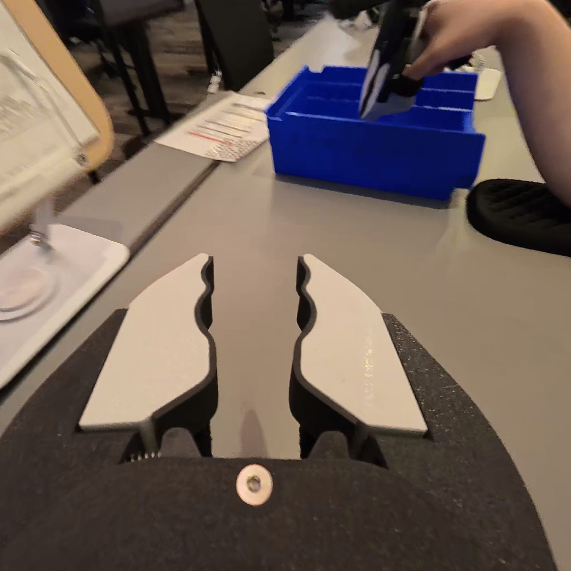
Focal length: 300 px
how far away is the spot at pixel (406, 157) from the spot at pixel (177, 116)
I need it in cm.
243.6cm.

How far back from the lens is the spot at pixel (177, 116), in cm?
226.8cm.

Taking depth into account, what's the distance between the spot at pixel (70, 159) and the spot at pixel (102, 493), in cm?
31.0cm.

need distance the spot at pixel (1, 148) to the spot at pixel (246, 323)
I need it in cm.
26.5cm.

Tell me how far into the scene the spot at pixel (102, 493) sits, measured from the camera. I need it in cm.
4.6cm.

